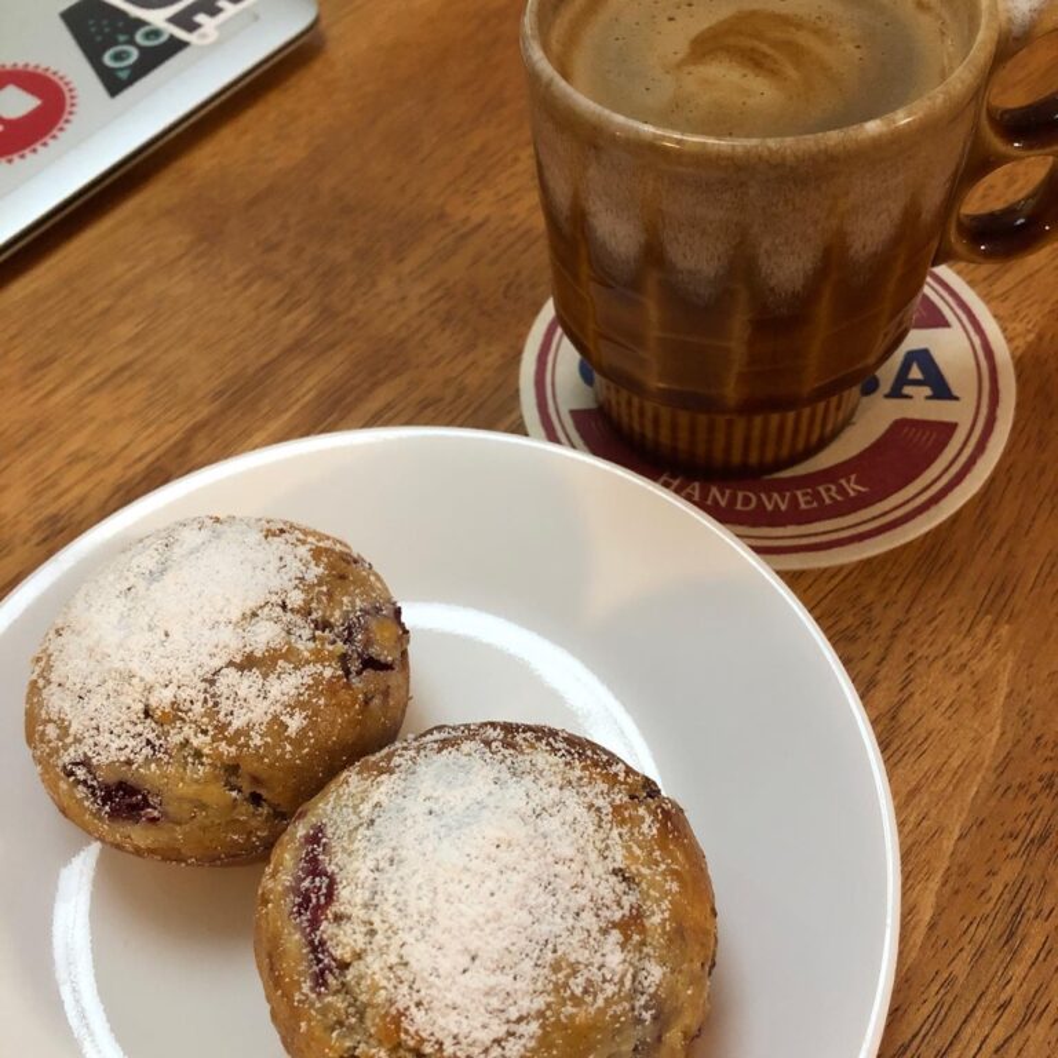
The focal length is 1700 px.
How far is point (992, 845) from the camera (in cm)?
30.6
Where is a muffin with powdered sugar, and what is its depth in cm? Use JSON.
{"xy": [488, 905], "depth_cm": 26.3}
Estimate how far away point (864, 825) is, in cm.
28.5
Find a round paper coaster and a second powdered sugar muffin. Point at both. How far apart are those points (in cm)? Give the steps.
Round paper coaster: pixel (860, 470), depth: about 36.2 cm
Second powdered sugar muffin: pixel (214, 688), depth: about 29.2 cm
Difference across the image: about 13.1 cm
Depth difference = 36.2 - 29.2 = 7.0 cm
Straight-line distance = sqrt(difference across the image^2 + depth difference^2) = sqrt(13.1^2 + 7.0^2) = 14.9 cm
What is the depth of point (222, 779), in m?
0.290
